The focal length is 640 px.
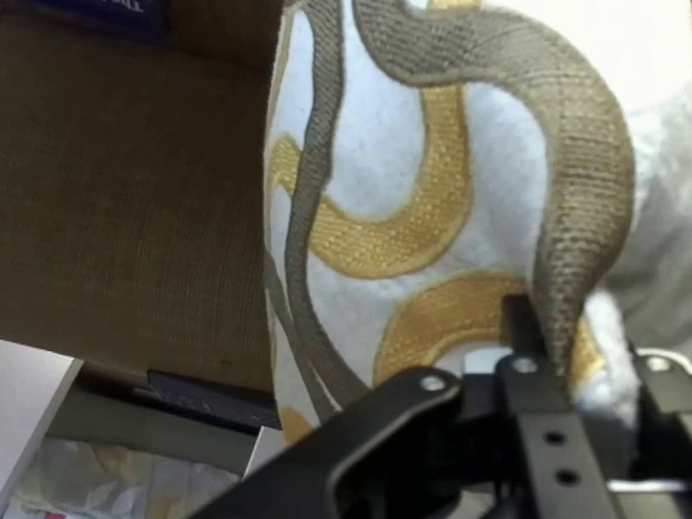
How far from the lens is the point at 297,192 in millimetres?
239

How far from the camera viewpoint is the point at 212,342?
633mm

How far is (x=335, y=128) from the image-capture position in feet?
0.70

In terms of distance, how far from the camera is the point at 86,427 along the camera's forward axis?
379.9cm

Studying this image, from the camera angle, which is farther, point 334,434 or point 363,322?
point 363,322

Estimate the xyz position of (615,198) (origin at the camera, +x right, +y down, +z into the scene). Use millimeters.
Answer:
(59, -13, 135)

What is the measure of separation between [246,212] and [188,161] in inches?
3.00

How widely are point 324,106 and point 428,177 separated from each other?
5.9cm

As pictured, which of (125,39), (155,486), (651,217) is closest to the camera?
(651,217)

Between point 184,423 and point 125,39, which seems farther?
point 184,423

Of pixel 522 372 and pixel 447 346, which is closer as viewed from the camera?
pixel 522 372

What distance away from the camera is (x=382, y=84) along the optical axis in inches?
7.69

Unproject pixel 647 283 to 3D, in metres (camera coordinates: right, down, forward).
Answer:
(0.067, 0.005, 0.137)

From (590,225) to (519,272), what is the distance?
23mm

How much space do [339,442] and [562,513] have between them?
0.04m

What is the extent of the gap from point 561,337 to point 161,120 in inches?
23.20

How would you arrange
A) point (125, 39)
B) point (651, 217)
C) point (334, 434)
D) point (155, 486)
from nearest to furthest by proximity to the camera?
1. point (334, 434)
2. point (651, 217)
3. point (125, 39)
4. point (155, 486)

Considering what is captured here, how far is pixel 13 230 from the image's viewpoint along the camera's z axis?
65.0 cm

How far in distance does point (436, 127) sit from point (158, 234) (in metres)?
0.49

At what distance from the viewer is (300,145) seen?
0.24m

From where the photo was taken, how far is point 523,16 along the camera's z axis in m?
0.16

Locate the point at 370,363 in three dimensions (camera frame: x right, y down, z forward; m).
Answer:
(0.008, 0.033, 0.204)

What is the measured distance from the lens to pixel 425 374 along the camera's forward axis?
12.0 cm
